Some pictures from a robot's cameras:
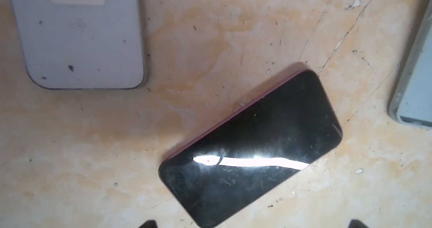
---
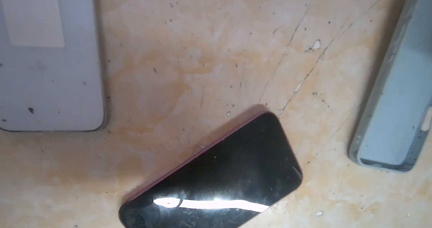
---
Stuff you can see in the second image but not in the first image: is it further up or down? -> up
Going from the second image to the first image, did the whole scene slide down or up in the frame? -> up
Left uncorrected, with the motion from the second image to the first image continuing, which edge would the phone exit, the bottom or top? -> top
